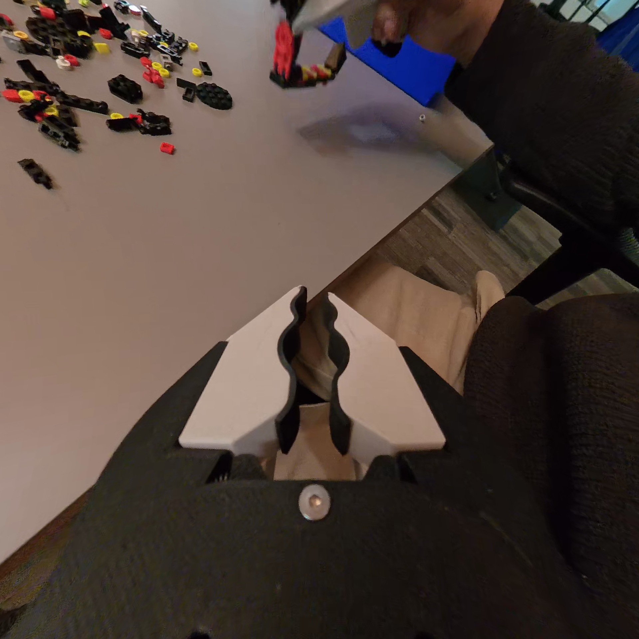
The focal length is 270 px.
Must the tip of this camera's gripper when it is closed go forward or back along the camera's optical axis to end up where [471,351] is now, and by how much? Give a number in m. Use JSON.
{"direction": "forward", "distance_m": 0.107}

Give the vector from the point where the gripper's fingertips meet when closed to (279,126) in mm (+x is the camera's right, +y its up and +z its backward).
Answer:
(-40, 182, -120)

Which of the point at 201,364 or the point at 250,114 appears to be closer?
the point at 201,364

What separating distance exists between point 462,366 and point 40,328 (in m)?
0.32

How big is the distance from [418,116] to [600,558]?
0.50m

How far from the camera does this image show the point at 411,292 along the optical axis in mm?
311

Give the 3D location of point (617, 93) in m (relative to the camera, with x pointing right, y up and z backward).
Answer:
(0.275, 0.208, -0.247)

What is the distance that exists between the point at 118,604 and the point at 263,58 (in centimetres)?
44.7

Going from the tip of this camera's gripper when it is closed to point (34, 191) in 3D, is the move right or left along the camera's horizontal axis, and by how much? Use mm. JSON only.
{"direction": "left", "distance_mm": 170}

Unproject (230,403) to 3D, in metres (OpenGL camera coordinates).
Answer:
(-0.024, -0.023, -0.074)

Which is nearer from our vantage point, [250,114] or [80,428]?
[80,428]

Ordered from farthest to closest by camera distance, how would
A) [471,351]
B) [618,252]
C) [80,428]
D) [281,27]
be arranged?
[618,252] → [471,351] → [281,27] → [80,428]

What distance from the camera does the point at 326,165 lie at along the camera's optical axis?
0.894 feet

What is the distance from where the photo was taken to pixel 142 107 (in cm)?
21.7

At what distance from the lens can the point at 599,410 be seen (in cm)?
16.6

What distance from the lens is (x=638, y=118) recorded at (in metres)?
0.25

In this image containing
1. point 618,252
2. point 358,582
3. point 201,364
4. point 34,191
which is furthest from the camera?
point 618,252

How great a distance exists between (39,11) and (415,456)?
1.331ft

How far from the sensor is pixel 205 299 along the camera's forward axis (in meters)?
0.17

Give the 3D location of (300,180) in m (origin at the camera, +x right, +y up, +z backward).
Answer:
(-0.018, 0.129, -0.249)

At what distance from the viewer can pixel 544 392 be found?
7.96 inches

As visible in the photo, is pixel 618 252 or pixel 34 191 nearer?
pixel 34 191

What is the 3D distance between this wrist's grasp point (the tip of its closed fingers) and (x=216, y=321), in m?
0.07

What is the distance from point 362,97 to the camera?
363 mm

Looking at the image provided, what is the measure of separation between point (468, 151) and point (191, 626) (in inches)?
21.35

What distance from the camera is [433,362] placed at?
0.27m

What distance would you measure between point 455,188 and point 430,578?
88.58 inches
